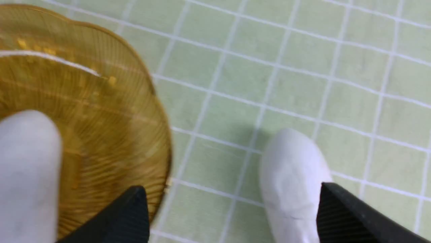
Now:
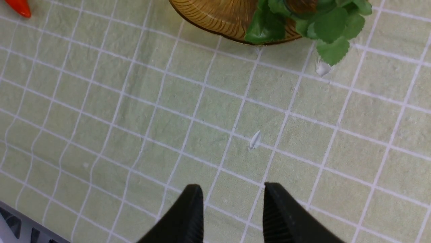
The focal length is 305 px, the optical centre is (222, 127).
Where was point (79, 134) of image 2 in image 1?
out of view
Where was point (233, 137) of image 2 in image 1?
out of view
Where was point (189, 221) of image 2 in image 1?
on the gripper
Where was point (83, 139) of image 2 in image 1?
out of view
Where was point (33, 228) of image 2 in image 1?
out of view
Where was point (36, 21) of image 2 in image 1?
out of view
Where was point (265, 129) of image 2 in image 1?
out of view
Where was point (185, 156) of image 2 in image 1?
out of view
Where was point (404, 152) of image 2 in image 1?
out of view
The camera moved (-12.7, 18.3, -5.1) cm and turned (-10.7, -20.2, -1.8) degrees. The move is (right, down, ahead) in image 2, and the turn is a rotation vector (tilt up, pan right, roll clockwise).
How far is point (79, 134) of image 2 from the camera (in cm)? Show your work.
Same point in image 1: out of view, so can't triangulate
Depth by eye ≈ 38.5 cm
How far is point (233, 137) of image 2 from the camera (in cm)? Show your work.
Same point in image 1: out of view, so can't triangulate
Depth by eye ≈ 32.7 cm
